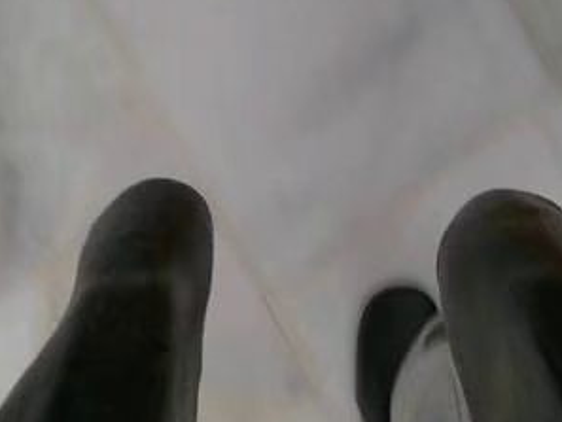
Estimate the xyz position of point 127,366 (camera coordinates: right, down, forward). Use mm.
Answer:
(-13, 13, 67)

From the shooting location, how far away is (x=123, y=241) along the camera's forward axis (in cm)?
8.8

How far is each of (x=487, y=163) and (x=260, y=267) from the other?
20.2 centimetres

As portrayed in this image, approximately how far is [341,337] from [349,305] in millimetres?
27

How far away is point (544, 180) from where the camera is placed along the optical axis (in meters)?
0.623

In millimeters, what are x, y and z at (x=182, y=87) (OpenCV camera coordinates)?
(-80, -100, 617)

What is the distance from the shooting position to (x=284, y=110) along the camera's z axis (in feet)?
2.030

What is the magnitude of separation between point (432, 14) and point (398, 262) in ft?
0.667

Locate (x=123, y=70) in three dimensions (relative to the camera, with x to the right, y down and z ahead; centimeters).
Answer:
(-12.8, -11.3, 61.7)

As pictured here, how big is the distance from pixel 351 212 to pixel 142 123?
183 millimetres

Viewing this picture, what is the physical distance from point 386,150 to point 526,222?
53.4 cm

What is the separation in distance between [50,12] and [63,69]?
0.047 meters

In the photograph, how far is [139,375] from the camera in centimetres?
6.6

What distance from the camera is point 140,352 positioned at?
0.224 feet

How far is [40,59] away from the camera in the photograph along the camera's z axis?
0.616 m

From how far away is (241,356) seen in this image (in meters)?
0.619

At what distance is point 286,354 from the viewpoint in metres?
0.618

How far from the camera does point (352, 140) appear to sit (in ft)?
2.033
